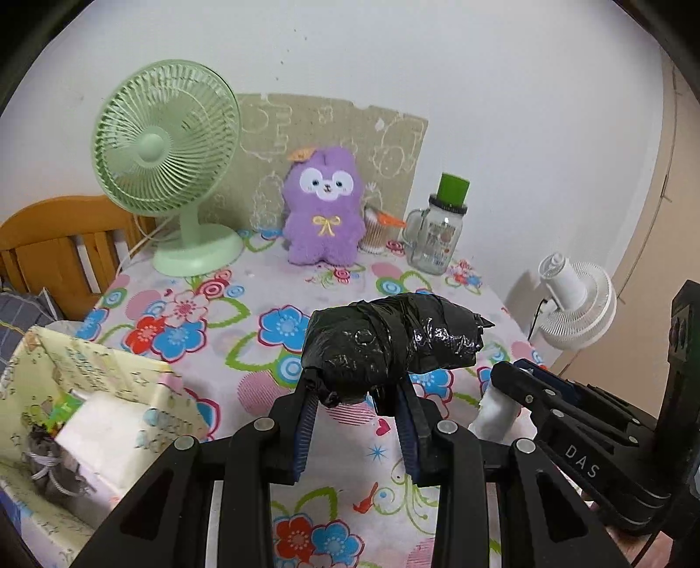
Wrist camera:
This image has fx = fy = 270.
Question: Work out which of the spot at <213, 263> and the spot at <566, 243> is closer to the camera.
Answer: The spot at <213, 263>.

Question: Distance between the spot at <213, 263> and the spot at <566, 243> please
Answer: 39.0 inches.

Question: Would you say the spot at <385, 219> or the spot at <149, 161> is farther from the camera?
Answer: The spot at <385, 219>.

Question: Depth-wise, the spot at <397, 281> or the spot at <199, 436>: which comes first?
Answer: The spot at <199, 436>.

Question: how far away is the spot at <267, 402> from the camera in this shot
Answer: 9.4 inches.

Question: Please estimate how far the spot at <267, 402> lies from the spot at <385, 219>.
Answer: 14.0 inches.

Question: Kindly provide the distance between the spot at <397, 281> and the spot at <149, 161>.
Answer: 16.3 inches.

